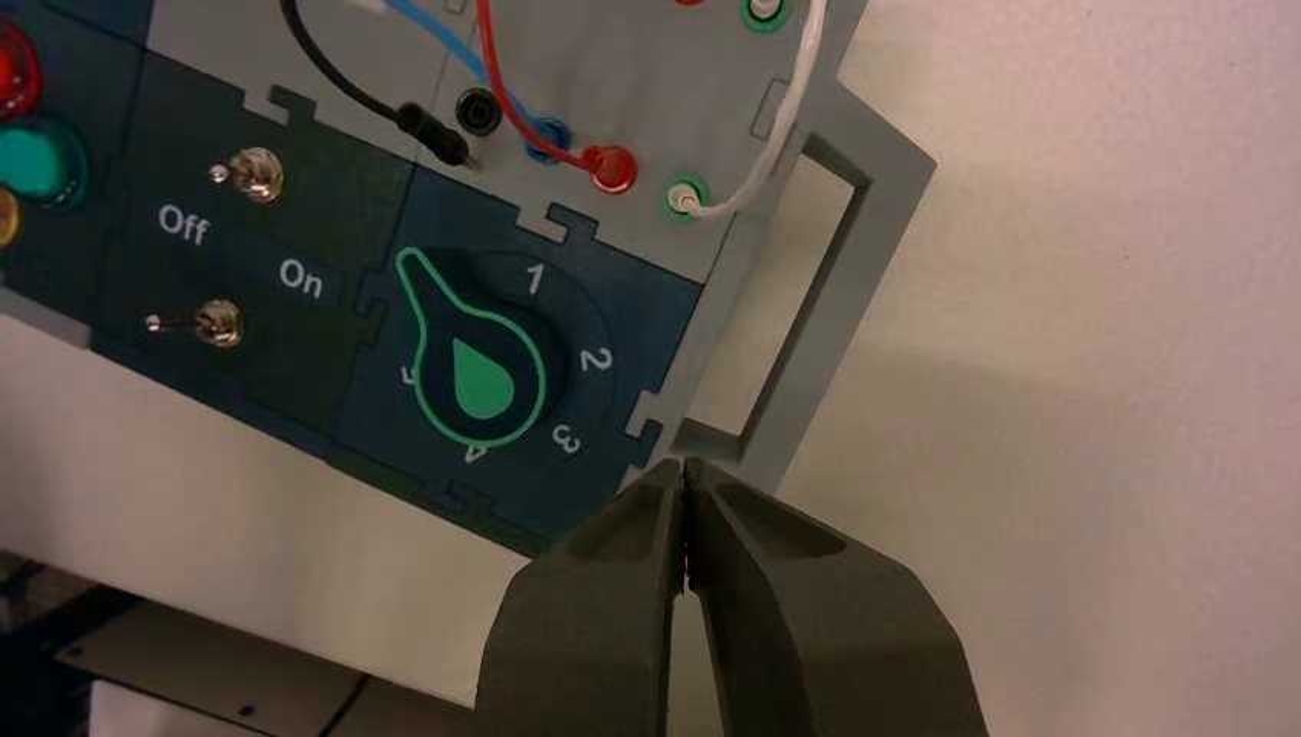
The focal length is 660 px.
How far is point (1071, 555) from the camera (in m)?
0.28
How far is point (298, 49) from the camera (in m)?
0.20
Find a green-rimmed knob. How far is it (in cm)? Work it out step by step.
Position in the image: (485, 367)
Opposite edges: (421, 411), (492, 300)
Size in the image = sqrt((492 - 421)^2 + (411 - 300)^2) = 132 px
Real size ≈ 4.0 cm
Distance = focal length * real size / size in the image = 660 * 4.0 / 132 = 20.0 cm
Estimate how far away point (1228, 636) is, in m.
0.28
